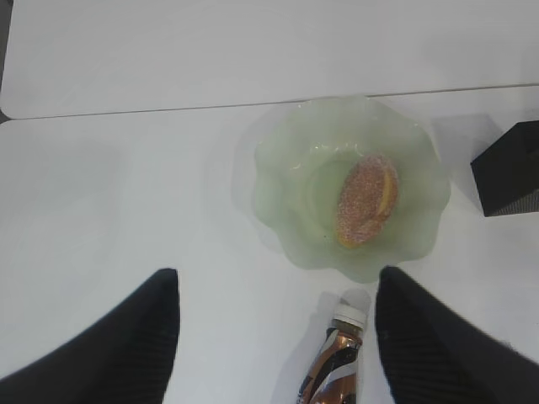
Measured from the camera, what are the coordinates of the bread along x right, y forward, z up? Please use inches.
(4.1, 17.5, -0.5)
